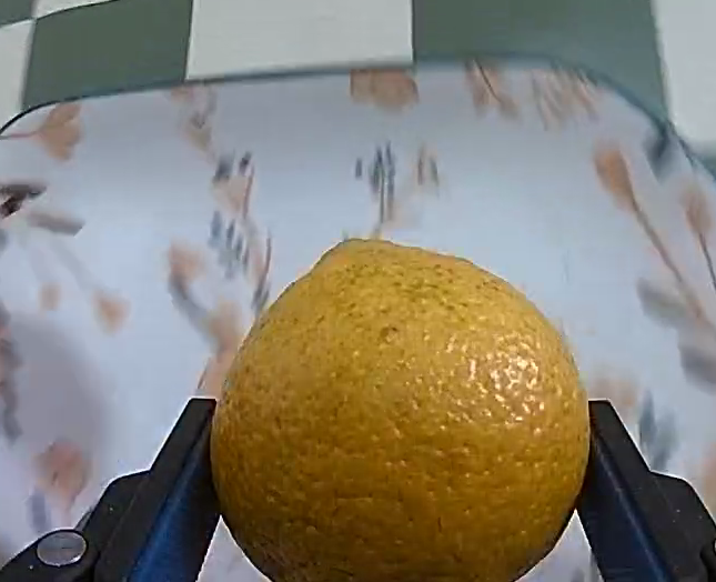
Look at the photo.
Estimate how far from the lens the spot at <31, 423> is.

Somewhere near 216 mm.

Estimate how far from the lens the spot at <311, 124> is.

Somewhere near 184 mm.

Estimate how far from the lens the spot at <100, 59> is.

Somewhere near 230 mm.

